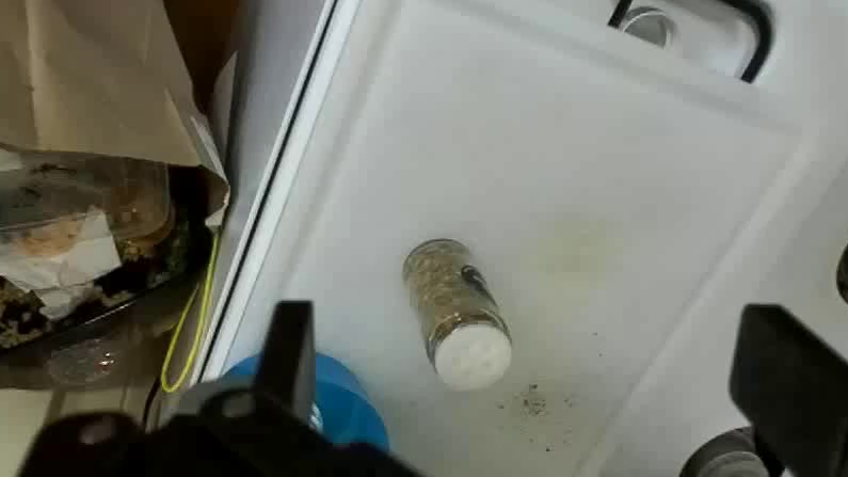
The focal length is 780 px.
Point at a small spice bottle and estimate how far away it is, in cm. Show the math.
Pixel: (464, 328)
Opposite edges: (420, 328), (494, 299)
Size in the image = sqrt((494 - 420)^2 + (328 - 299)^2) = 79 px
Physical size: about 4.0 cm
Distance = focal length * physical size / size in the image = 780 * 4.0 / 79 = 39.5 cm
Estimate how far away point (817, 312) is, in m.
0.61
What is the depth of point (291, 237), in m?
0.44
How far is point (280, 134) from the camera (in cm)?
43.4
